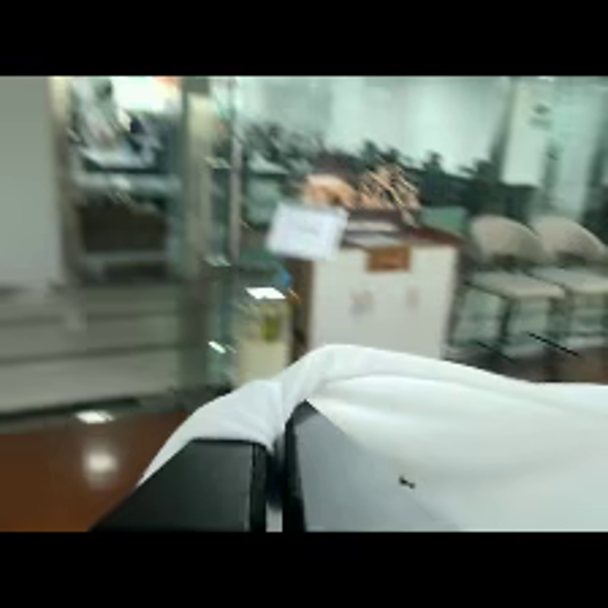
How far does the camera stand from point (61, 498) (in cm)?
112.6

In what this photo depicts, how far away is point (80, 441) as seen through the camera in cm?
132.2

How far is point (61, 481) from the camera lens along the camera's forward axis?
46.10 inches

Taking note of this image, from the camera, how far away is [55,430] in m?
1.350
